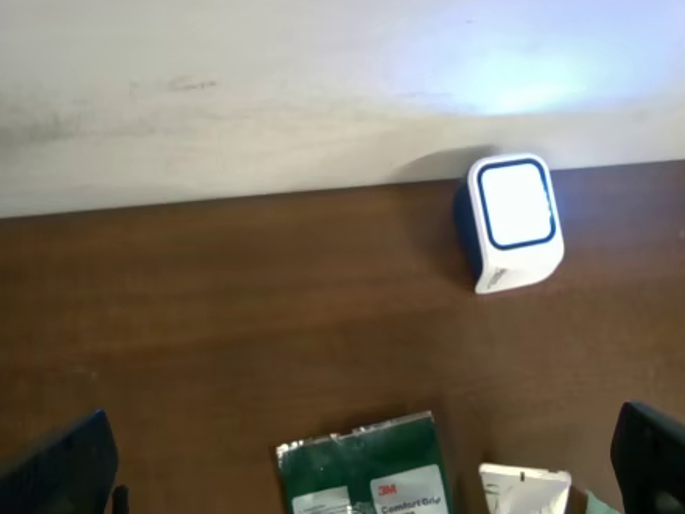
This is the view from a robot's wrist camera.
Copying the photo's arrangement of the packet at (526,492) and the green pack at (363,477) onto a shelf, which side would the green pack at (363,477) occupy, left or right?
left
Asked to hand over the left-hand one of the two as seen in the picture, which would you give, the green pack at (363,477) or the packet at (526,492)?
the green pack
